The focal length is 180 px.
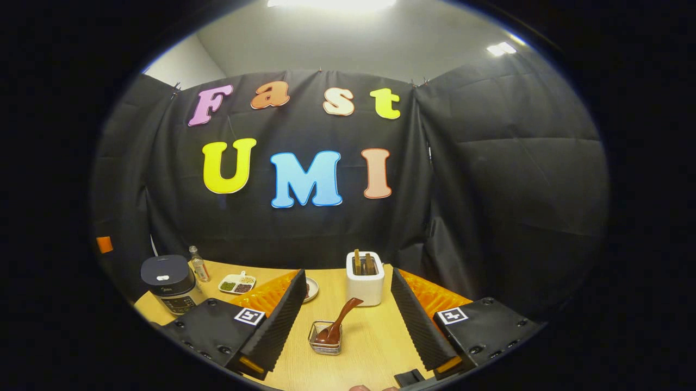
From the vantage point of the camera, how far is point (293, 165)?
33.48 inches

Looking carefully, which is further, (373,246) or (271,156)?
(373,246)

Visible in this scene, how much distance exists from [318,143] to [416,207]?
71.4cm

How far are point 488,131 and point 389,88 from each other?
77.8 cm

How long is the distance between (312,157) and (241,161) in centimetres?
39.3

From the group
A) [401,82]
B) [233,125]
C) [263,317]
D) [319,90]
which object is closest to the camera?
[263,317]

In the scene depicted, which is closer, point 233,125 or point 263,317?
point 263,317

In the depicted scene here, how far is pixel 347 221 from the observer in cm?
94.6

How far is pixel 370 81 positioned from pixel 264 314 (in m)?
1.326

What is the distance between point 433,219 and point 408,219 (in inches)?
6.35

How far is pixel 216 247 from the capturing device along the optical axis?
2.481 feet

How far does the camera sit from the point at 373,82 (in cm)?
93.1

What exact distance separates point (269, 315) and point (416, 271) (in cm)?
112.2

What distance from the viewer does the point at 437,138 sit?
892 mm

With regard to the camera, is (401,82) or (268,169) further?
(401,82)

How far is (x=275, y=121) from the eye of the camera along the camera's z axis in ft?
2.631

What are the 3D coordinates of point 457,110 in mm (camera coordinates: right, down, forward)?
(584, -548, 681)

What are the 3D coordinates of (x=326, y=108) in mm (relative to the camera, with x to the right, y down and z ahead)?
(-131, -599, 868)

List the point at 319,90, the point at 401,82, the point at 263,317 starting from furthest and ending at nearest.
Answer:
the point at 401,82
the point at 319,90
the point at 263,317

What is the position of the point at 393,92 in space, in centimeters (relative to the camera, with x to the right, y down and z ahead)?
(31.0, -85.6, 97.3)

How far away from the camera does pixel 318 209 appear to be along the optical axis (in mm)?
900

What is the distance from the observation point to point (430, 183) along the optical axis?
1.011 metres

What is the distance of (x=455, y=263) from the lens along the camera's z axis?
773 millimetres
